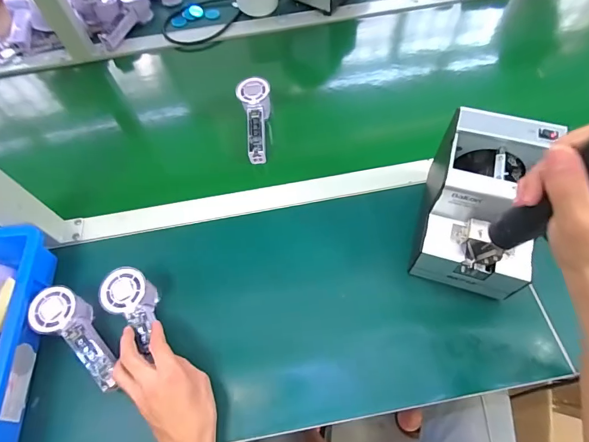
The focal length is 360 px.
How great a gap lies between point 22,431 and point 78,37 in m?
0.720

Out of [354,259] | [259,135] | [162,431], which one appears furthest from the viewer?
[259,135]

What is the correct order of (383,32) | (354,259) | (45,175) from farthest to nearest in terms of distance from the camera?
(383,32) > (45,175) > (354,259)

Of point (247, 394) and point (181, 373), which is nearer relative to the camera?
point (181, 373)

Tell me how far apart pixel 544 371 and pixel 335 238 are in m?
0.318

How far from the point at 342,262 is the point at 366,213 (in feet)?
0.295

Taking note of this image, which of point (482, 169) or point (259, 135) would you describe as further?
point (259, 135)

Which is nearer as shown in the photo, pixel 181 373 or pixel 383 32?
pixel 181 373

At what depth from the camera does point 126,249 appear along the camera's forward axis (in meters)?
0.545

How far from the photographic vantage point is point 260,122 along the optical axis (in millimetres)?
623

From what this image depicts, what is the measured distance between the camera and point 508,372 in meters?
0.440

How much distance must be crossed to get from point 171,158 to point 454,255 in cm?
88.5

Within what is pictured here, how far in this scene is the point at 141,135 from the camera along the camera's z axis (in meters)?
1.026

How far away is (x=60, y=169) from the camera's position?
2.707 feet

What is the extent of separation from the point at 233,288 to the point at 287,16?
637 millimetres

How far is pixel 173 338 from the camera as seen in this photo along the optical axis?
0.470 meters

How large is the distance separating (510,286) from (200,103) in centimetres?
179.3

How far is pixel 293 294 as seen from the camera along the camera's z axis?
533mm

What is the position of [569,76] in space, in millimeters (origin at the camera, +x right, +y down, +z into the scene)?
(1198, -630, 1575)

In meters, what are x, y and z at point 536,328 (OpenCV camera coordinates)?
(0.319, 0.142, 0.477)

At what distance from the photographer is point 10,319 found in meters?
0.433

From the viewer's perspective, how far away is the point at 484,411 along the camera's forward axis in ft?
1.818

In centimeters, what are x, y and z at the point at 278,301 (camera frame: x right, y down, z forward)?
(-2.3, 11.6, 52.5)
